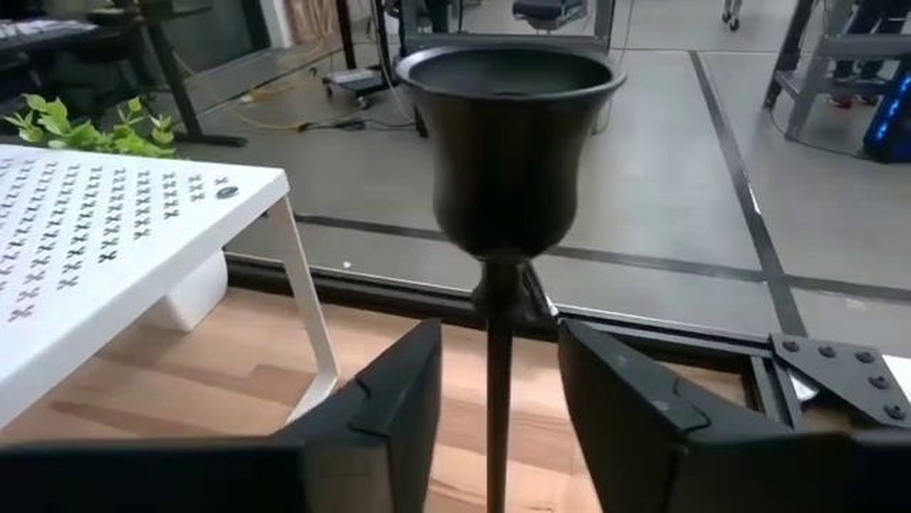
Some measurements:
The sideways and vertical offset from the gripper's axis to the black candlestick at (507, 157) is 0.003 meters left and 0.044 meters up.
